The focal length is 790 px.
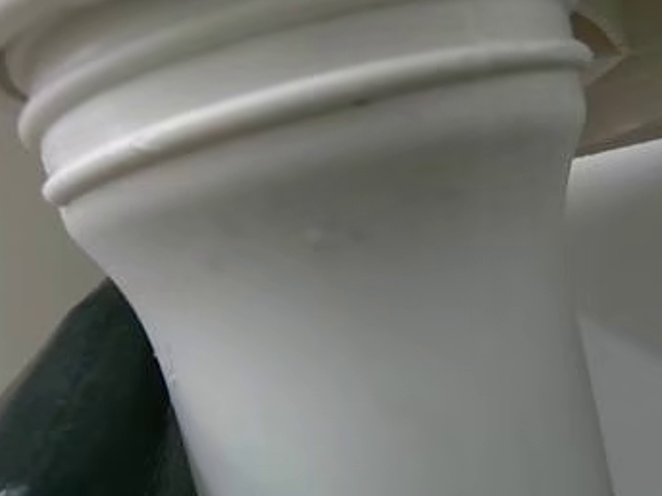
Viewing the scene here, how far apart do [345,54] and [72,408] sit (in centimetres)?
3.5

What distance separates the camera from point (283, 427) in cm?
6.3

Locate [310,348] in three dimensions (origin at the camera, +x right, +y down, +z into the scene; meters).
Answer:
(-0.001, 0.008, 0.061)

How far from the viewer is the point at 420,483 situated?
0.062 m

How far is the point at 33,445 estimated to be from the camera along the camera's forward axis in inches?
2.47

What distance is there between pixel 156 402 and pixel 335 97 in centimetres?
3.3

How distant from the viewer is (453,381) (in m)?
0.060

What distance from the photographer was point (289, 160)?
0.182 ft

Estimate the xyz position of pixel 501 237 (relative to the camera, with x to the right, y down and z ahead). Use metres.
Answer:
(0.013, -0.001, 0.060)

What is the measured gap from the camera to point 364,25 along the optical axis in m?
0.056

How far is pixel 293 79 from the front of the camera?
0.056 meters

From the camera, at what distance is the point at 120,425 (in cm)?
6.7

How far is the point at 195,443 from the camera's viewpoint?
0.233ft

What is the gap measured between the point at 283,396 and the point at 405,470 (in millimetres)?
11

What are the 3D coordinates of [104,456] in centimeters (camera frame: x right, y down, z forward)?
(-1.7, 1.6, 6.5)

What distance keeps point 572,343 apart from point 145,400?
37 millimetres

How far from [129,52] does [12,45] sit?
0.010 m

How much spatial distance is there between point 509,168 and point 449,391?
0.018 m
